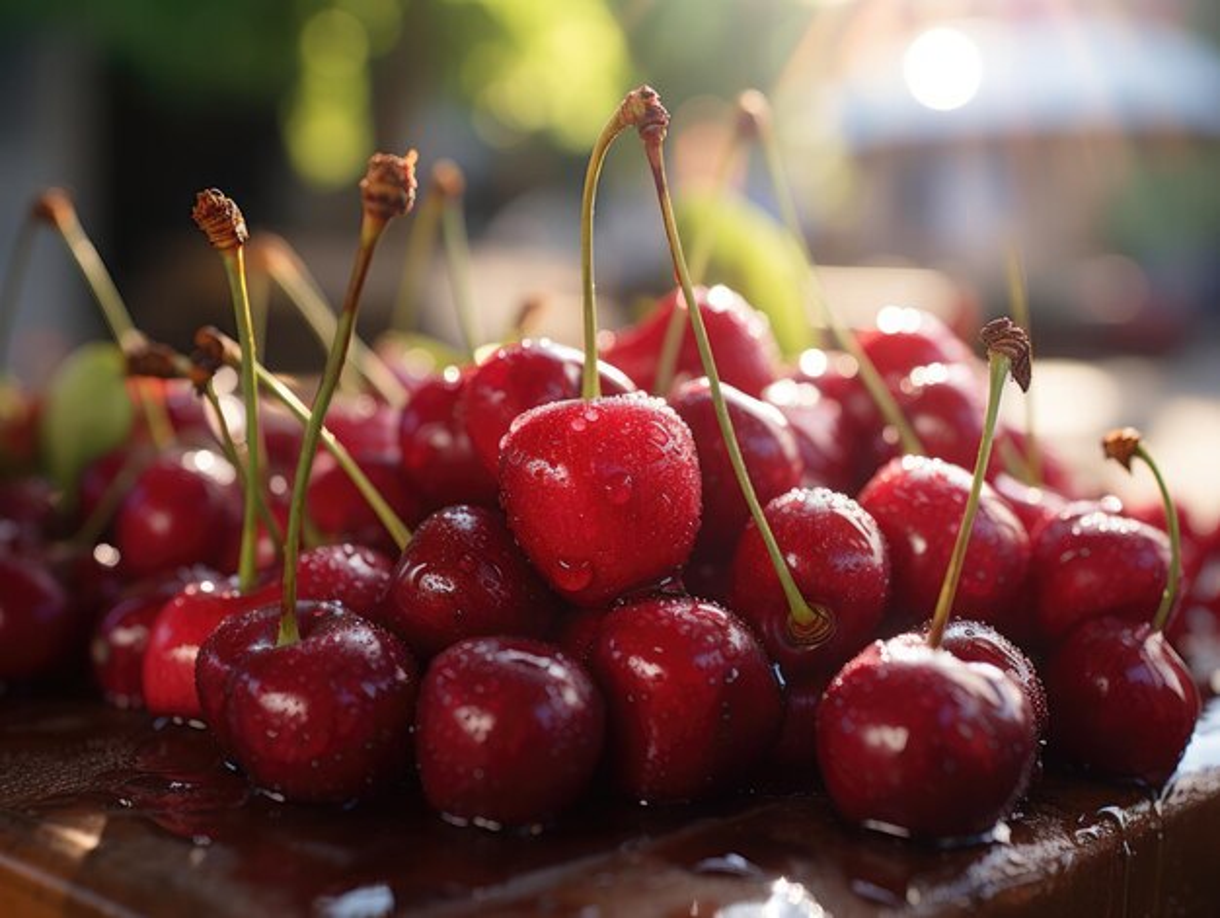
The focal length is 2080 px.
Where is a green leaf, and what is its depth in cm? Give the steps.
Position in the image: (84, 412)
Opposite edges: (59, 486), (108, 344)
Apparent size = sqrt((108 - 59)^2 + (486 - 344)^2) = 150 px
Actual size: about 2.5 cm
Distance from the camera = focal length * actual size / apparent size = 2080 * 2.5 / 150 = 34.7 cm
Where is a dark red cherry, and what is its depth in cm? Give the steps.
Position in the image: (924, 741)
Opposite edges: (817, 718), (1031, 766)
Apparent size = sqrt((1031 - 817)^2 + (766 - 718)^2) = 219 px
Actual size: about 2.2 cm
Distance from the camera = focal length * actual size / apparent size = 2080 * 2.2 / 219 = 20.9 cm
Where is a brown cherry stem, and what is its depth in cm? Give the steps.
Position in the image: (801, 612)
Opposite edges: (638, 90), (805, 644)
Apparent size = sqrt((805 - 638)^2 + (644 - 90)^2) = 579 px
Actual size: about 6.4 cm
Distance from the camera = focal length * actual size / apparent size = 2080 * 6.4 / 579 = 23.0 cm
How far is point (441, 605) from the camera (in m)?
0.229
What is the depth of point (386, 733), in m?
0.221
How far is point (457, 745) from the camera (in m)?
0.215
